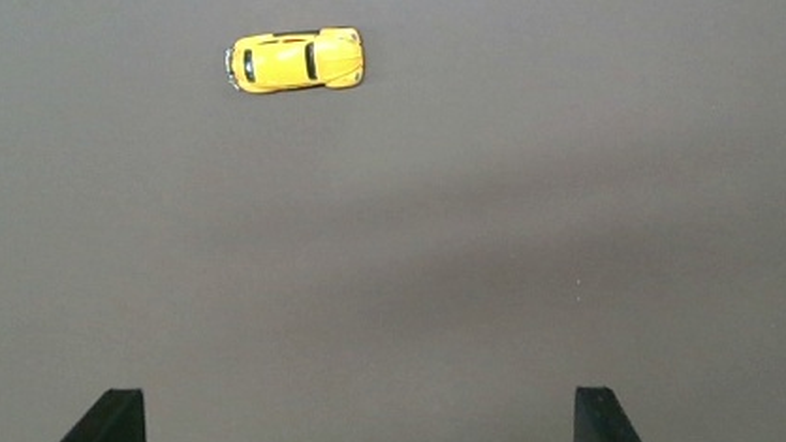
How far is the yellow beetle car at (279, 61) from the end effector fingertips? I need it in m. No need to be exact. Tell me briefly.
Looks like 0.43 m.
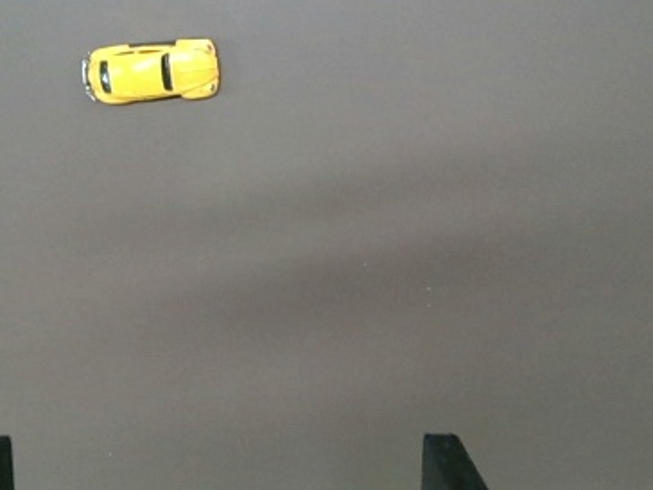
How far is the yellow beetle car at (148, 69) from the end effector fingertips? I need it in m. No need to be exact. Tell me briefly.
Looks like 0.41 m.
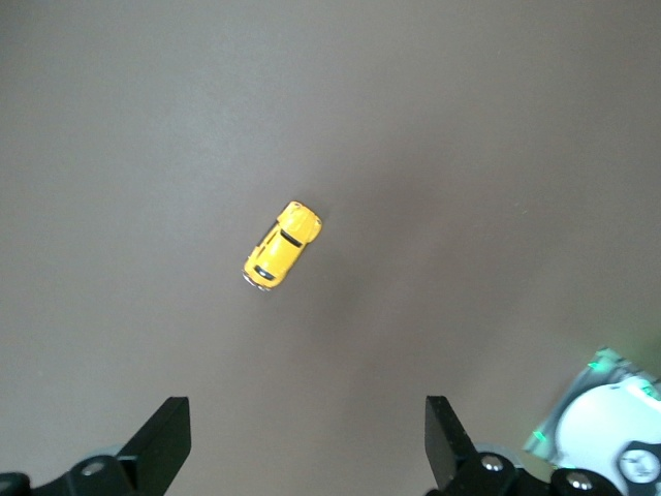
How far is the yellow beetle car at (296, 226) from the end effector fingertips? I need it in m. No need to be exact. Tell me briefly.
Looks like 0.30 m.
